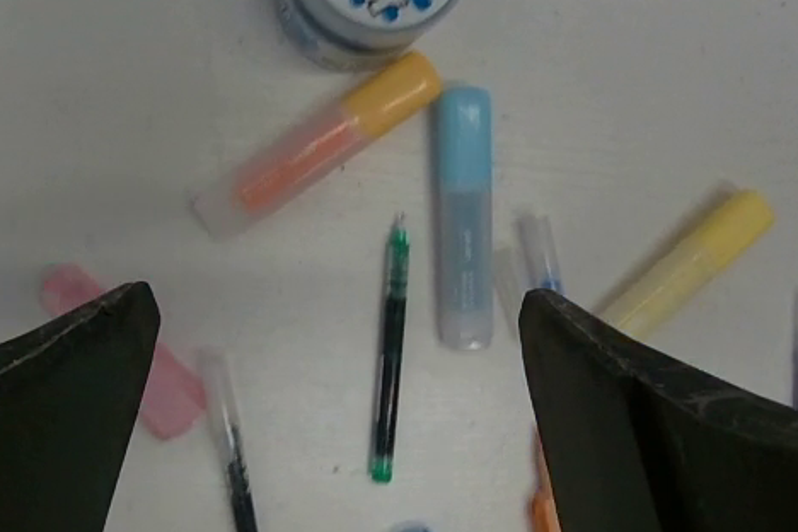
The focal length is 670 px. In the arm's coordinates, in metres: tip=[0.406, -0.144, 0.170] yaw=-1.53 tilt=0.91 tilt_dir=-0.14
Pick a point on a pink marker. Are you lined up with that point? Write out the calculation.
Pink marker: pixel (173, 403)
Where the gripper would land if it went straight down: (272, 264)
Gap right in the picture: about -0.042 m
Gap up in the picture: about -0.057 m
Picture right, in the arm's axes = (cos(yaw), sin(yaw)) = (cos(-1.53), sin(-1.53)) = (0.041, -0.999)
Picture up, in the arm's axes = (-sin(yaw), cos(yaw)) = (0.999, 0.041)
Move = gap right * picture right + gap up * picture up = -0.042 * (0.041, -0.999) + (-0.057) * (0.999, 0.041) = (-0.059, 0.040) m
Goal = tip + move = (0.406, -0.144) + (-0.059, 0.040) = (0.347, -0.104) m
Length of the move = sqrt((-0.059)^2 + 0.040^2) = 0.071 m
Lined up (within 0.02 m)? 0.071 >= 0.02, so no
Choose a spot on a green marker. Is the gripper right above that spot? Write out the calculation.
Green marker: pixel (381, 466)
Where the gripper would land if it went straight down: (272, 264)
Gap right in the picture: about 0.049 m
Gap up in the picture: about -0.092 m
Picture right, in the arm's axes = (cos(yaw), sin(yaw)) = (cos(-1.53), sin(-1.53)) = (0.041, -0.999)
Picture up, in the arm's axes = (-sin(yaw), cos(yaw)) = (0.999, 0.041)
Move = gap right * picture right + gap up * picture up = 0.049 * (0.041, -0.999) + (-0.092) * (0.999, 0.041) = (-0.090, -0.053) m
Goal = tip + move = (0.406, -0.144) + (-0.090, -0.053) = (0.316, -0.197) m
Length of the move = sqrt((-0.090)^2 + (-0.053)^2) = 0.104 m
Lined up (within 0.02 m)? 0.104 >= 0.02, so no
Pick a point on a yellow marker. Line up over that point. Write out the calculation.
Yellow marker: pixel (740, 220)
Where the gripper would land if it went straight down: (272, 264)
Gap right in the picture: about 0.223 m
Gap up in the picture: about 0.021 m
Picture right, in the arm's axes = (cos(yaw), sin(yaw)) = (cos(-1.53), sin(-1.53)) = (0.041, -0.999)
Picture up, in the arm's axes = (-sin(yaw), cos(yaw)) = (0.999, 0.041)
Move = gap right * picture right + gap up * picture up = 0.223 * (0.041, -0.999) + 0.021 * (0.999, 0.041) = (0.030, -0.222) m
Goal = tip + move = (0.406, -0.144) + (0.030, -0.222) = (0.436, -0.366) m
Length of the move = sqrt(0.030^2 + (-0.222)^2) = 0.224 m
Lined up before moving (within 0.02 m)? 0.224 >= 0.02, so no
